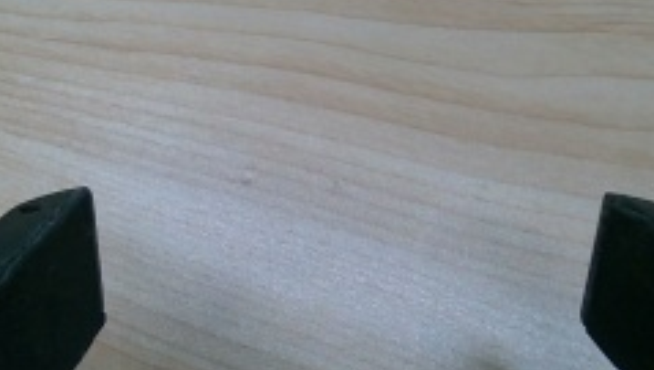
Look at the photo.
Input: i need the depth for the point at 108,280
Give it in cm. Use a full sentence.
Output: Seen from the camera, the point at 108,280 lies at a depth of 12.0 centimeters.
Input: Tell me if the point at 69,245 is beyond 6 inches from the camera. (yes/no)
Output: no
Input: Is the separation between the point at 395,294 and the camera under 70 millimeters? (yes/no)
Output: no
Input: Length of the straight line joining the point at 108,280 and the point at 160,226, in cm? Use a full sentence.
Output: The estimated distance from the point at 160,226 to the point at 108,280 is 1.6 centimeters.
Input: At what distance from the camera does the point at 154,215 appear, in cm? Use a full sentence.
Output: The camera sees the point at 154,215 at a depth of 12.9 centimeters.
